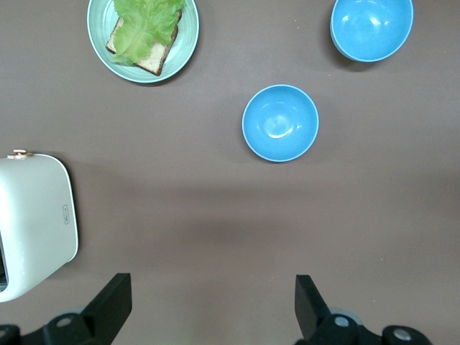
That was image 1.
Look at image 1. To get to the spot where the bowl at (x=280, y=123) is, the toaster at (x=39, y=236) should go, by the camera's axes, 41.1 centimeters right, 19.9 centimeters up and 6.8 centimeters forward.
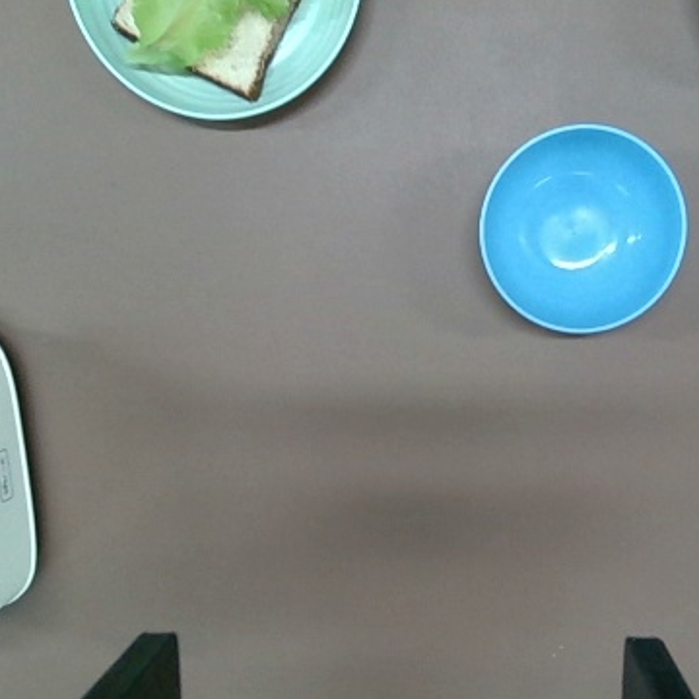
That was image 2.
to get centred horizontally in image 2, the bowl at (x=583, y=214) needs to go left.
